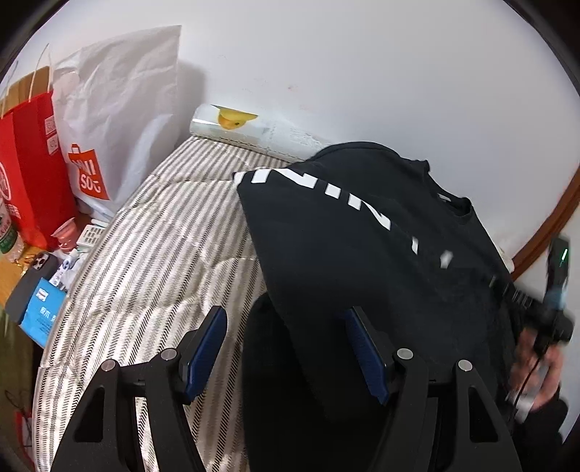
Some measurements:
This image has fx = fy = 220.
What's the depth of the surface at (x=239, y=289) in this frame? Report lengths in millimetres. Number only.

157

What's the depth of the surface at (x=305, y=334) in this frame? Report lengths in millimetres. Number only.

126

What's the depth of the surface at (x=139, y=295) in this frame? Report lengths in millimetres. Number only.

125

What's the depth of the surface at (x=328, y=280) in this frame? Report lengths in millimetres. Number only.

148

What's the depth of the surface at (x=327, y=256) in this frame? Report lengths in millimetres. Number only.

158

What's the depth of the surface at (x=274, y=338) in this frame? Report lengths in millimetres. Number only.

129

